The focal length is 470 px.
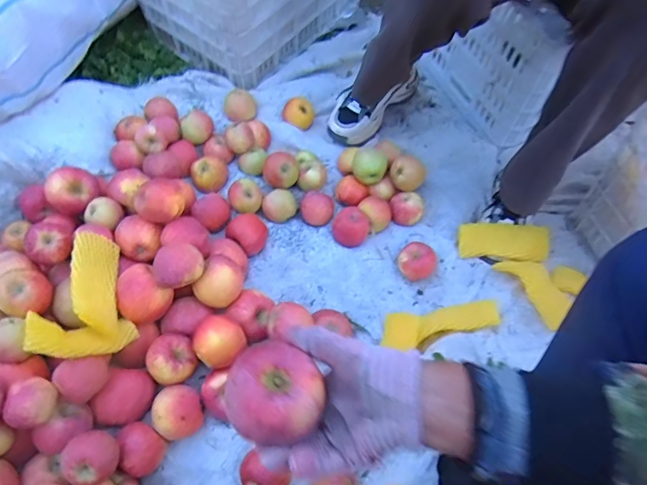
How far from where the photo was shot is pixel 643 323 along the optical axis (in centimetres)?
38.1

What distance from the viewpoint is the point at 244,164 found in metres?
0.931

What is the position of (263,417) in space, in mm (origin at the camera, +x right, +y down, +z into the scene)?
(-43, 124, 332)

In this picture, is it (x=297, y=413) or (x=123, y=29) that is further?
(x=123, y=29)

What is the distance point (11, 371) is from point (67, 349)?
0.283 ft

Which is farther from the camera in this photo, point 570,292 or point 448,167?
point 448,167

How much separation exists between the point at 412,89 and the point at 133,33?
67.0cm

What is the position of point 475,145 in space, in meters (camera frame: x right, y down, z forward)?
(0.339, -0.217, 1.044)

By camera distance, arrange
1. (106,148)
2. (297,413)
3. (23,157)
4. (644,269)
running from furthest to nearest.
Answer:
(106,148)
(23,157)
(644,269)
(297,413)

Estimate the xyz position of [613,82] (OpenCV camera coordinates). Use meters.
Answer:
(0.365, -0.201, 0.589)

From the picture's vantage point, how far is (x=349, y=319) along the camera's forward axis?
773 millimetres

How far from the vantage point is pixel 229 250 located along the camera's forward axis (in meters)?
0.777

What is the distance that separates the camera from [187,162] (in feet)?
2.929

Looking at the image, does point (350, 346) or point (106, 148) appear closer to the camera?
point (350, 346)

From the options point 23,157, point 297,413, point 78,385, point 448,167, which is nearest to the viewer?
point 297,413

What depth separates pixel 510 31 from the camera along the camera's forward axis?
91.3 cm

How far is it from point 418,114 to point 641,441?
0.907 metres

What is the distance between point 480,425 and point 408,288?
1.716 ft

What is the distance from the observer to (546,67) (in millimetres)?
886

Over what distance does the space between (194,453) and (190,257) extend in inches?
11.49

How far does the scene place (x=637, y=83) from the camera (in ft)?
1.916

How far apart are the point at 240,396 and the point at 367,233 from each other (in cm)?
54.9

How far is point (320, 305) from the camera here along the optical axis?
0.793 m
